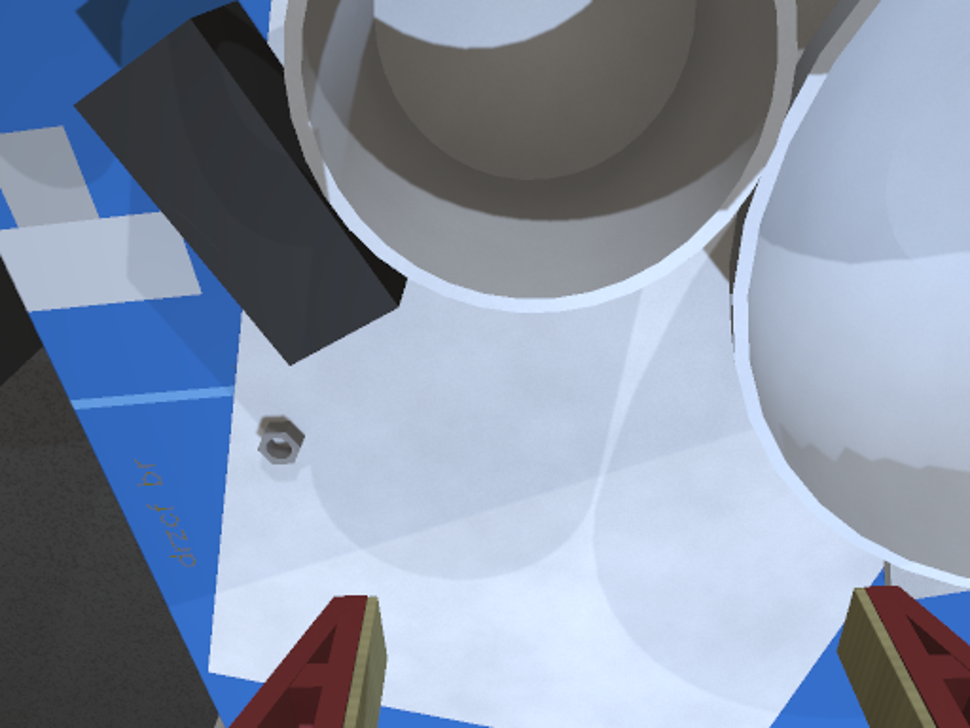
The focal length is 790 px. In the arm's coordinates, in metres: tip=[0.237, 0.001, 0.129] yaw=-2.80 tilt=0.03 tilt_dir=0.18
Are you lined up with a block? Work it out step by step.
Block: pixel (241, 181)
Where the gripper would land: (564, 213)
Offset right in the image ≈ -0.078 m
Offset up in the image ≈ 0.022 m
Image right, in the arm's axes = (cos(yaw), sin(yaw)) = (cos(-2.80), sin(-2.80)) = (-0.942, -0.335)
Image up, in the arm's axes = (-sin(yaw), cos(yaw)) = (0.335, -0.942)
Move = offset right * image right + offset up * image up = -0.078 * (-0.942, -0.335) + 0.022 * (0.335, -0.942) = (0.081, 0.005) m
New position = tip + move = (0.237, 0.001) + (0.081, 0.005) = (0.318, 0.006) m
Length of the move = sqrt(0.081^2 + 0.005^2) = 0.081 m
Lined up (within 0.02 m)? 0.081 >= 0.02, so no
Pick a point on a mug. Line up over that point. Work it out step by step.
Mug: pixel (538, 135)
Where the gripper would land: (564, 213)
Offset right in the image ≈ -0.007 m
Offset up in the image ≈ 0.023 m
Image right, in the arm's axes = (cos(yaw), sin(yaw)) = (cos(-2.80), sin(-2.80)) = (-0.942, -0.335)
Image up, in the arm's axes = (-sin(yaw), cos(yaw)) = (0.335, -0.942)
Move = offset right * image right + offset up * image up = -0.007 * (-0.942, -0.335) + 0.023 * (0.335, -0.942) = (0.014, -0.019) m
New position = tip + move = (0.237, 0.001) + (0.014, -0.019) = (0.251, -0.018) m
Length of the move = sqrt(0.014^2 + (-0.019)^2) = 0.024 m
Lined up to begin with (within 0.02 m)? 0.024 >= 0.02, so no
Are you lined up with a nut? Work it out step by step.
Nut: pixel (281, 452)
Where the gripper would land: (564, 213)
Offset right in the image ≈ -0.095 m
Offset up in the image ≈ -0.081 m
Image right, in the arm's axes = (cos(yaw), sin(yaw)) = (cos(-2.80), sin(-2.80)) = (-0.942, -0.335)
Image up, in the arm's axes = (-sin(yaw), cos(yaw)) = (0.335, -0.942)
Move = offset right * image right + offset up * image up = -0.095 * (-0.942, -0.335) + (-0.081) * (0.335, -0.942) = (0.062, 0.108) m
New position = tip + move = (0.237, 0.001) + (0.062, 0.108) = (0.299, 0.109) m
Length of the move = sqrt(0.062^2 + 0.108^2) = 0.125 m
Lined up (within 0.02 m)? 0.125 >= 0.02, so no
